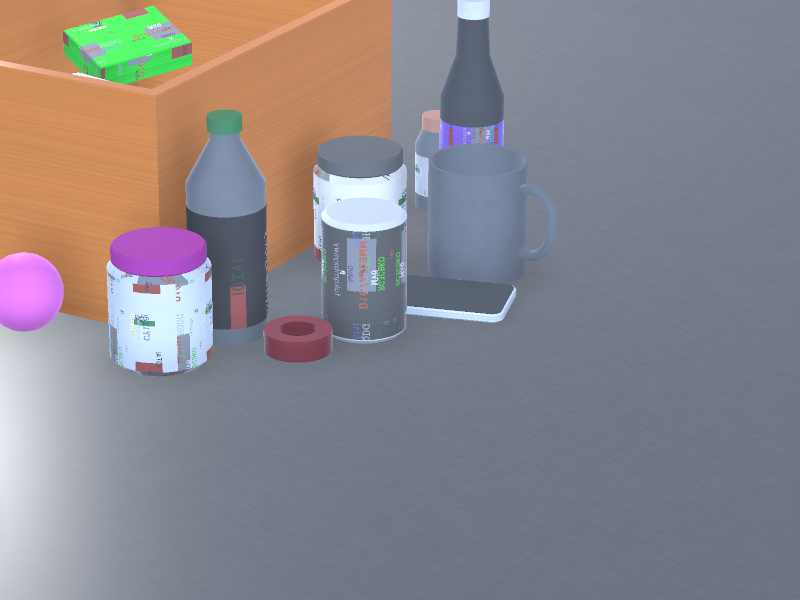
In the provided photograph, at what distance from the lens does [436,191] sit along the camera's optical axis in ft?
8.397

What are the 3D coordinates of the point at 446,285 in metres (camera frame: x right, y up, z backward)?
(0.042, 0.013, -2.556)

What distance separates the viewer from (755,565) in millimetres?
2080

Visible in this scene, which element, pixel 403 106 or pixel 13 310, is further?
pixel 403 106

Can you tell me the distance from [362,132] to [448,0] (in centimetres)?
73.7

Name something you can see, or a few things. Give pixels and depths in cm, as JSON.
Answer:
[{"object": "ball", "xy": [28, 292], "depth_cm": 243.6}, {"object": "box", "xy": [128, 46], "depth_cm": 268.7}]

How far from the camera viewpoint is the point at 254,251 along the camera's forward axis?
242.7 cm

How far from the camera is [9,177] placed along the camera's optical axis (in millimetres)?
2493

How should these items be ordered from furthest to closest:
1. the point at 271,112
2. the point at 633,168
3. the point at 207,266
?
1. the point at 633,168
2. the point at 271,112
3. the point at 207,266

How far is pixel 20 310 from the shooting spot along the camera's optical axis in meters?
2.439

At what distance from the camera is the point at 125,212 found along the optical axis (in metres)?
2.441

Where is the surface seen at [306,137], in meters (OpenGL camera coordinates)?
(-0.086, 0.150, -2.620)

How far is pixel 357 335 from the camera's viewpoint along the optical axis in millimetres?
2448

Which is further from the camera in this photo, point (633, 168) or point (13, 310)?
point (633, 168)

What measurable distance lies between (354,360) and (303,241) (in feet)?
0.853

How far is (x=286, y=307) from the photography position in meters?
2.529

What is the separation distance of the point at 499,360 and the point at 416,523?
314mm

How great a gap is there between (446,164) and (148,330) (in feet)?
1.247
